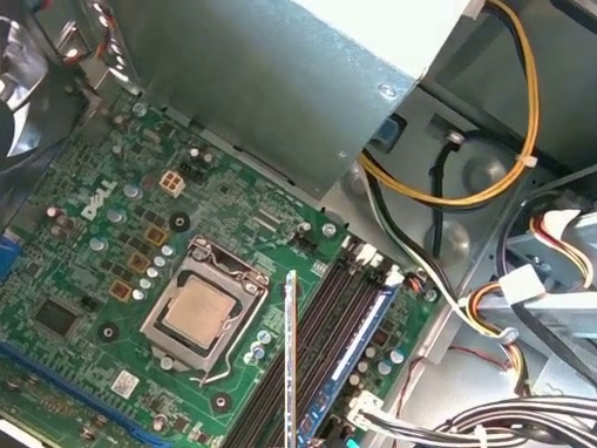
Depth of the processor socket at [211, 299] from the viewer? approx. 0.27m
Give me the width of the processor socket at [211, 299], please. approx. 0.05m
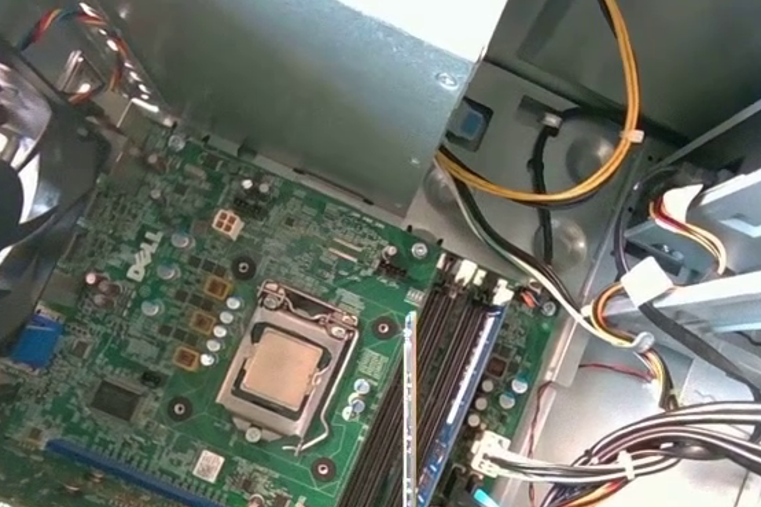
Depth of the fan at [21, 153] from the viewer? approx. 0.19m
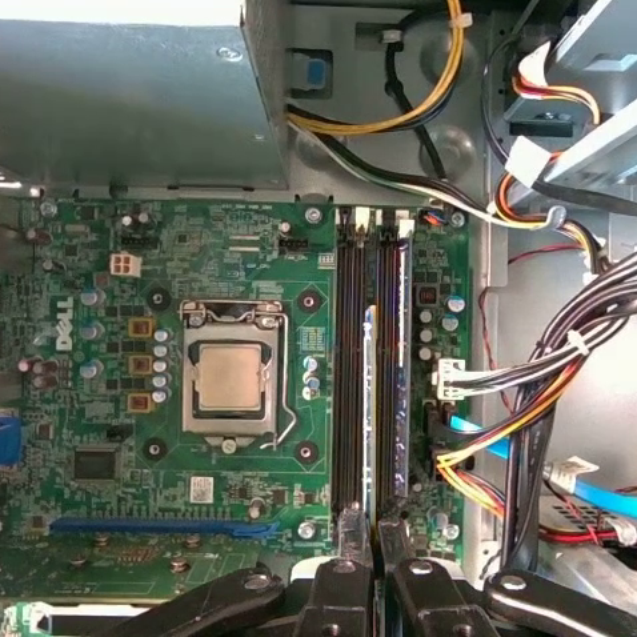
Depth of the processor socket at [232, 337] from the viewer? approx. 0.26m
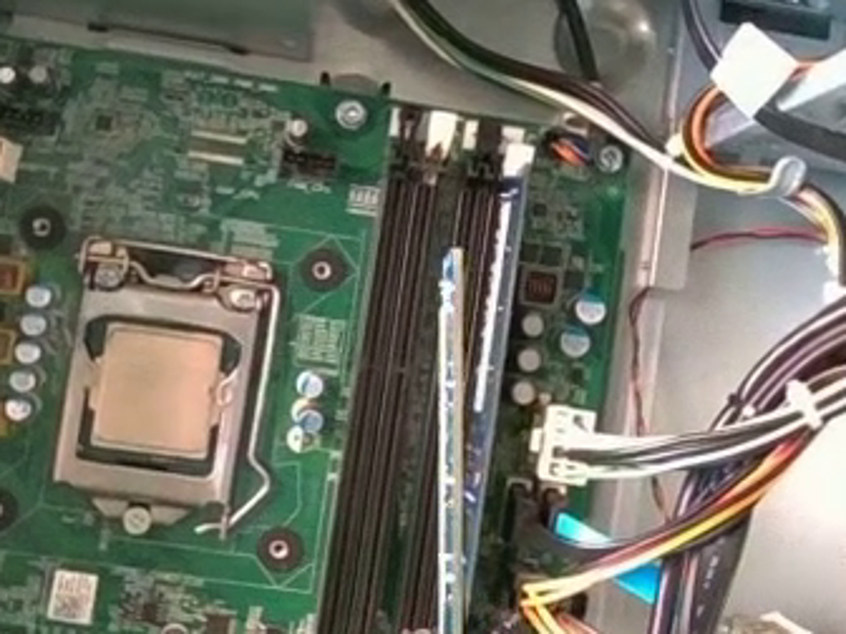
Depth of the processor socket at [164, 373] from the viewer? approx. 0.26m
